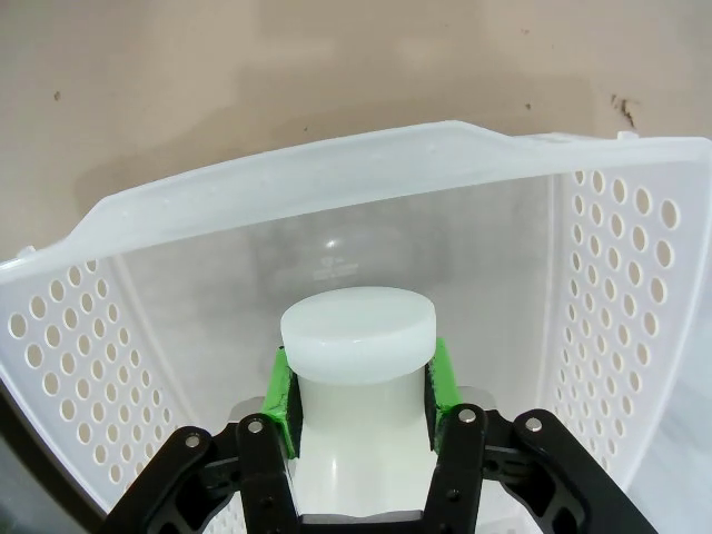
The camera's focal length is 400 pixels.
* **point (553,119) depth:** 13.5 centimeters
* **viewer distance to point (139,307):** 16.1 centimeters
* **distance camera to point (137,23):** 11.2 centimeters
